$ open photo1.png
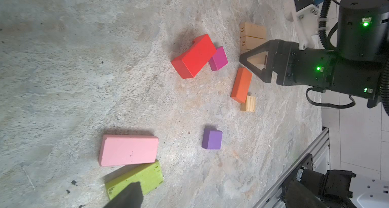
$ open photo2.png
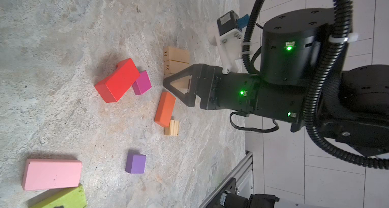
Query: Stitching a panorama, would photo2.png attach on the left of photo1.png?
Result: no
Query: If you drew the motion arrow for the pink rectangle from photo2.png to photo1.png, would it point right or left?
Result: right
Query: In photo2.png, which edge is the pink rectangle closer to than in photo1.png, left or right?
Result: left
